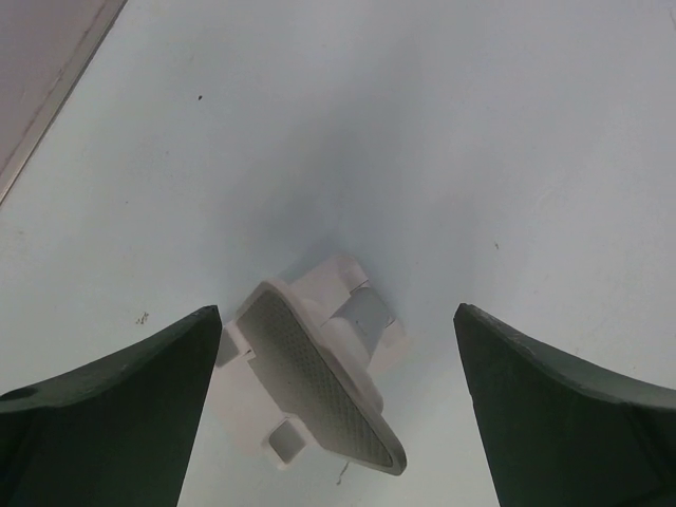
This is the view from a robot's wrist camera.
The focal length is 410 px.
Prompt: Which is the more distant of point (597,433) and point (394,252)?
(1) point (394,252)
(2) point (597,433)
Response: 1

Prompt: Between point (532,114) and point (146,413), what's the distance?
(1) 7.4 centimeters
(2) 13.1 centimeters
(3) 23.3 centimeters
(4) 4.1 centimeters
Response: 3

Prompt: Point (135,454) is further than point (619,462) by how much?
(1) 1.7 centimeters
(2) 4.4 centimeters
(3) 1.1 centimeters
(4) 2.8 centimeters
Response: 4

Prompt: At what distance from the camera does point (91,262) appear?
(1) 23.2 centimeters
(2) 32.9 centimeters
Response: 1

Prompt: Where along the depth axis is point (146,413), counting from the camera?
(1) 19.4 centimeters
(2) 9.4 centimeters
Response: 2

